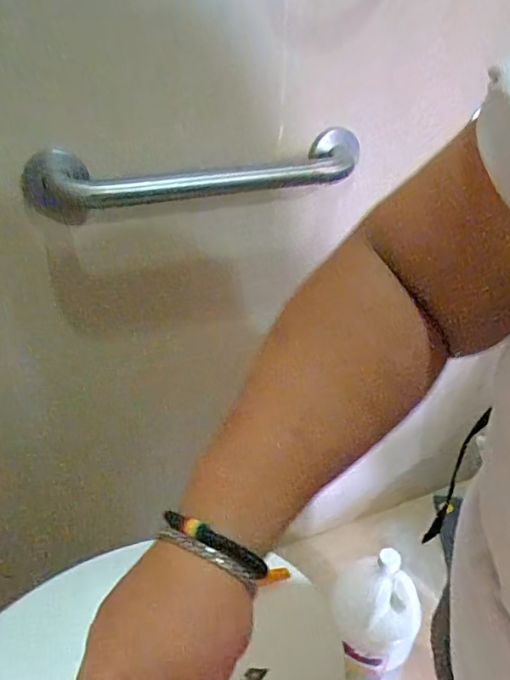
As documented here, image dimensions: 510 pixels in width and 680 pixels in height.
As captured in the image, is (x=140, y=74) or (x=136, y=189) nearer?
(x=140, y=74)

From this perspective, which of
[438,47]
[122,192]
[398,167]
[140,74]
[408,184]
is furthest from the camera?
[398,167]

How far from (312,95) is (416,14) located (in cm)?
17.9

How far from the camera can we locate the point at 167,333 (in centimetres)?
91.4

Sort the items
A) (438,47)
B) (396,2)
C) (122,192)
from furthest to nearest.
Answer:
(438,47) → (396,2) → (122,192)

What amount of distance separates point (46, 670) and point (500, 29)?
1.063 meters

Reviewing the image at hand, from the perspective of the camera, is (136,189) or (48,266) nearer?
(136,189)

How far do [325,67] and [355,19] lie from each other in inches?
2.51

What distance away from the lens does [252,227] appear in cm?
78.2

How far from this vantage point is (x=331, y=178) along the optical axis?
70.5cm

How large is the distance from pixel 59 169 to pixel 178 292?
28.8 cm

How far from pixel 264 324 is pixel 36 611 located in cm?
57.4

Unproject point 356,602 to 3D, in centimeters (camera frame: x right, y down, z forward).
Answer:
(17.2, 44.4, 89.9)

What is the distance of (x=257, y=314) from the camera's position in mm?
967

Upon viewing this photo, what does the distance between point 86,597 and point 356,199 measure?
2.262ft

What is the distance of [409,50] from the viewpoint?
2.574 feet

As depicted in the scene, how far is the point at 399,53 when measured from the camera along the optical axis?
77.5 centimetres

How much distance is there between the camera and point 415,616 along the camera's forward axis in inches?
34.96

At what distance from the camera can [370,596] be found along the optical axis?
0.902m

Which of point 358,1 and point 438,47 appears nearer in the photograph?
point 358,1

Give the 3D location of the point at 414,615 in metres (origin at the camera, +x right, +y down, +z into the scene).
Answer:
(0.267, 0.462, 0.888)

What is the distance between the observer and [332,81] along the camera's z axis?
735mm

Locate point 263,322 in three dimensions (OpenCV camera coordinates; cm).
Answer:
(1.7, -3.2, 98.8)
